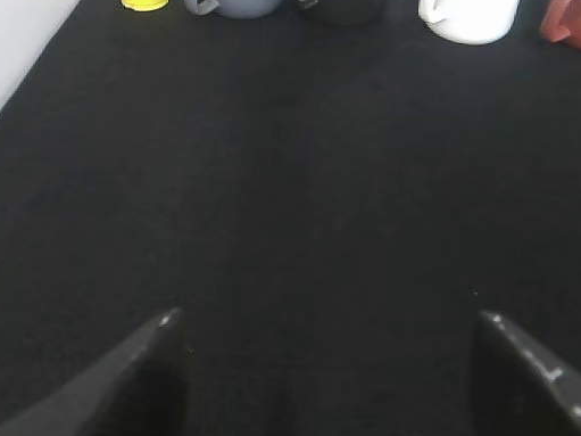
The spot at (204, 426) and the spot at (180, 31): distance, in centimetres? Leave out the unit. 36.2
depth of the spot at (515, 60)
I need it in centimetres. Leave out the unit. 46.3
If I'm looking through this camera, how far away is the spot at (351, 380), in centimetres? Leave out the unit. 27.3
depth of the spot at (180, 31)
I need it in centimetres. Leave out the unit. 50.3
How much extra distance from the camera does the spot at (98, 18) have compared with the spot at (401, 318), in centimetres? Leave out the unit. 22.4
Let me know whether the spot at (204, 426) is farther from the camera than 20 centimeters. Yes.
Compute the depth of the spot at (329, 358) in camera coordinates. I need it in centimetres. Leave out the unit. 28.1
